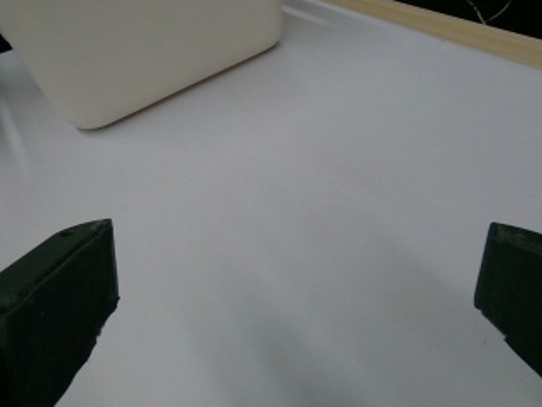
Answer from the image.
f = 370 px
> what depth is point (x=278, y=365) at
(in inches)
about 6.9 inches
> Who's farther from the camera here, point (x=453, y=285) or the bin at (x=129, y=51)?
the bin at (x=129, y=51)
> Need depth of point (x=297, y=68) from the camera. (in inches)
about 14.4 inches
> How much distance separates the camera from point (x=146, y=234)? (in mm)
about 241 millimetres
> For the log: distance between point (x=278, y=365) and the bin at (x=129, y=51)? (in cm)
about 26.5 centimetres
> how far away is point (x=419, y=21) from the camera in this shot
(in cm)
about 45.5 centimetres
